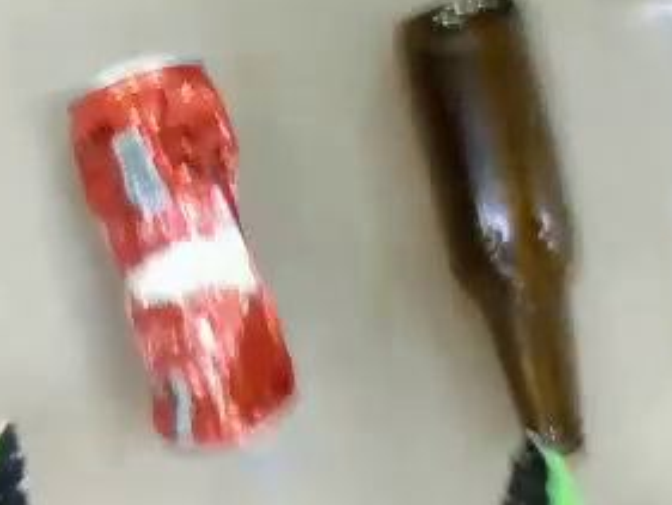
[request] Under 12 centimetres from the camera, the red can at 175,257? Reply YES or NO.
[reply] NO
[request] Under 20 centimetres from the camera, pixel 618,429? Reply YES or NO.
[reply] NO
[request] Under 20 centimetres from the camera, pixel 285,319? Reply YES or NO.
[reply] NO
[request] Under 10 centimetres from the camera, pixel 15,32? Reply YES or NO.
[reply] NO
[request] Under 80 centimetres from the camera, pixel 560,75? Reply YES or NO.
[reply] YES
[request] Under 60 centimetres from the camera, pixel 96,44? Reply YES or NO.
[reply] YES
